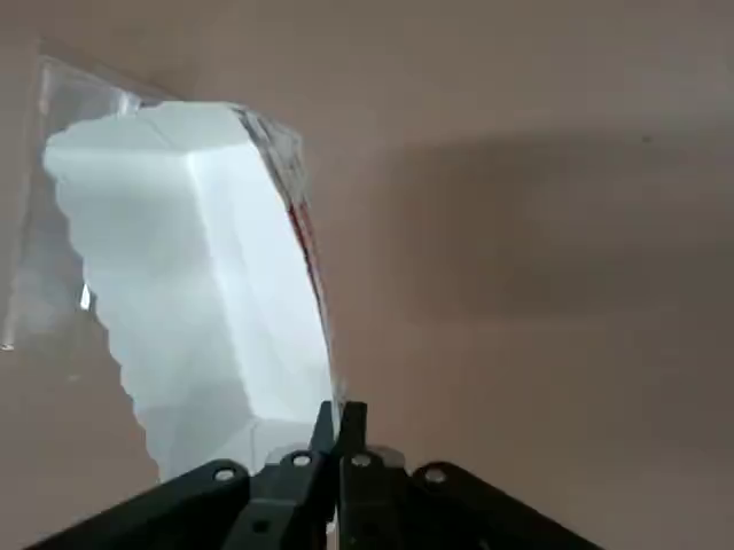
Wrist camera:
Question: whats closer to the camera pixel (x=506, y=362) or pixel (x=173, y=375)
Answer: pixel (x=173, y=375)

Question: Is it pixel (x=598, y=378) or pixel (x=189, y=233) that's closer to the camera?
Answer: pixel (x=189, y=233)

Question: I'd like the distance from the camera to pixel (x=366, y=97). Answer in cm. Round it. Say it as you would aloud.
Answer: thirty-three centimetres

